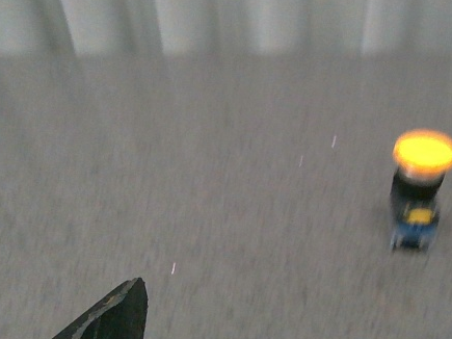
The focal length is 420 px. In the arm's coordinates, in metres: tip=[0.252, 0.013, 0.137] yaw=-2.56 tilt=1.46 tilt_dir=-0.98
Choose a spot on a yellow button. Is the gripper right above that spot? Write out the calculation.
Yellow button: pixel (424, 152)
Where the gripper would land: below the image
Offset right in the image ≈ 0.082 m
Offset up in the image ≈ 0.156 m
Image right, in the arm's axes = (cos(yaw), sin(yaw)) = (cos(-2.56), sin(-2.56)) = (-0.836, -0.549)
Image up, in the arm's axes = (-sin(yaw), cos(yaw)) = (0.549, -0.836)
Move = offset right * image right + offset up * image up = 0.082 * (-0.836, -0.549) + 0.156 * (0.549, -0.836) = (0.017, -0.175) m
Goal = tip + move = (0.252, 0.013) + (0.017, -0.175) = (0.269, -0.162) m
Distance to move = sqrt(0.017^2 + (-0.175)^2) = 0.176 m
Lined up (within 0.02 m)? 0.176 >= 0.02, so no
